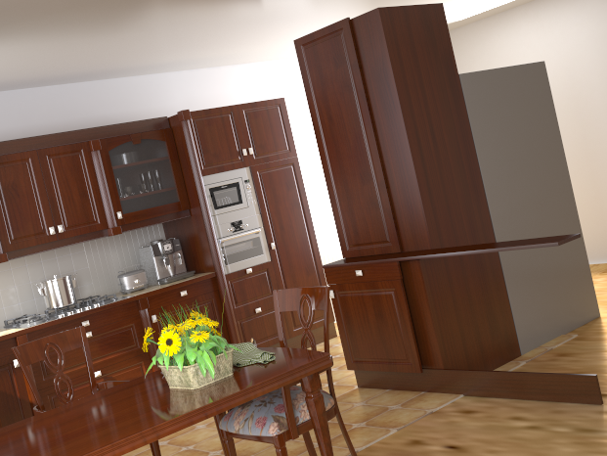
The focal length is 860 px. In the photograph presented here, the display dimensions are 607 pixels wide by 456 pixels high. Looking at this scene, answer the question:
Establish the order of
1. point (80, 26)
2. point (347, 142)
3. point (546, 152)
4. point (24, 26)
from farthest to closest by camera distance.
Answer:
point (546, 152)
point (347, 142)
point (80, 26)
point (24, 26)

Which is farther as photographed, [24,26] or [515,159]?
[515,159]

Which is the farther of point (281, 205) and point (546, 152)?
point (281, 205)

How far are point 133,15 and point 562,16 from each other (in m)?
4.43

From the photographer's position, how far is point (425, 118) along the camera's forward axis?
498cm

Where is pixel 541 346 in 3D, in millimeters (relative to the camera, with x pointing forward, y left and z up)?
(5424, -1472, -735)

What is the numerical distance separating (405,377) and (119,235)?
2664 millimetres

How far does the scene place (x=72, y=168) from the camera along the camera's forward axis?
5.95 meters

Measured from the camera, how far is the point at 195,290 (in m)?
6.35

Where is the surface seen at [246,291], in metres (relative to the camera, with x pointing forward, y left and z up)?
(6.64, 0.44, -0.48)

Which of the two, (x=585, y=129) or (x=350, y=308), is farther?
(x=585, y=129)

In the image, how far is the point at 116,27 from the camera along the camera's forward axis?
4.96 metres

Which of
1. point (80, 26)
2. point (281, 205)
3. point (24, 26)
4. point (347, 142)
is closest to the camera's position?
point (24, 26)

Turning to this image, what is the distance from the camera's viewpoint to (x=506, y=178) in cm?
541

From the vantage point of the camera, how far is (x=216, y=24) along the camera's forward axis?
5564 mm

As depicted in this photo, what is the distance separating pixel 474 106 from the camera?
5.28 metres

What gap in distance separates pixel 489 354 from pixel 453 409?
25.5 inches

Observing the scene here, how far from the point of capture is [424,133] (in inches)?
195

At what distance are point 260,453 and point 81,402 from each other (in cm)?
167

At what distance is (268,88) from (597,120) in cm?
292

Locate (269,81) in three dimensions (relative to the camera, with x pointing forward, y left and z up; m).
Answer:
(7.74, 0.31, 1.32)

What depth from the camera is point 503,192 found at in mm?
5378

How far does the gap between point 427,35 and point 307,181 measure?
118 inches
